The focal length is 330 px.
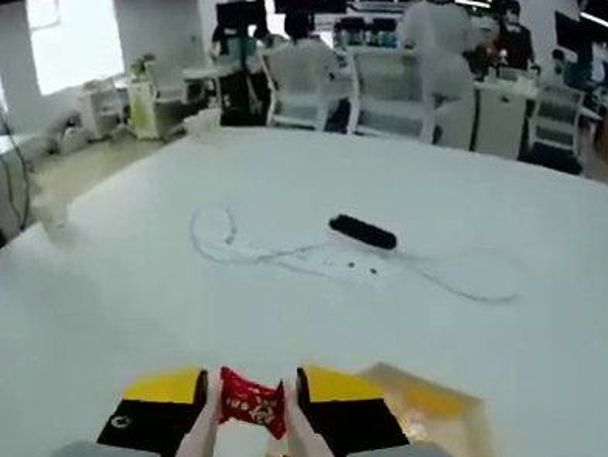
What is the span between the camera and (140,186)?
71.8cm

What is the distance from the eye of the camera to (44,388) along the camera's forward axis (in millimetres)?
261

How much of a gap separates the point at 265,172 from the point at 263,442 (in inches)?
23.42

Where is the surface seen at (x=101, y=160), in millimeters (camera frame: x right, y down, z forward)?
(-2330, -791, 3224)

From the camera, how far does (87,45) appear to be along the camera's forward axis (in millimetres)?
3683

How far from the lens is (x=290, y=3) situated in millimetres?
2249

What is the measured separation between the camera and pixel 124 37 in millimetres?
4215

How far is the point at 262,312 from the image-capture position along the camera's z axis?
0.392 m

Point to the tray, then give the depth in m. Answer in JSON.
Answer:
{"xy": [452, 406], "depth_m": 0.252}

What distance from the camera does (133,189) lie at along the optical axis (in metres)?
0.706

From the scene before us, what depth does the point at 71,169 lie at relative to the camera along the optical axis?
306.2cm

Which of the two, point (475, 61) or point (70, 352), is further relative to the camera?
point (475, 61)

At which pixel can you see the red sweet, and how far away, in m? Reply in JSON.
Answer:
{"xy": [251, 403], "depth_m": 0.110}

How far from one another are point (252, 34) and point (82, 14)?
2.888m

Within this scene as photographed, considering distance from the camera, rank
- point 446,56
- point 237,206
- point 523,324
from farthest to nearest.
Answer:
point 446,56, point 237,206, point 523,324

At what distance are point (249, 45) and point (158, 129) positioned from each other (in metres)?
1.534

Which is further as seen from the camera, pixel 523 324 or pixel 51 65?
pixel 51 65

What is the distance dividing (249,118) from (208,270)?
376.9 centimetres

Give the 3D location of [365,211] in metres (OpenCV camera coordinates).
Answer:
(0.113, -0.030, 0.587)
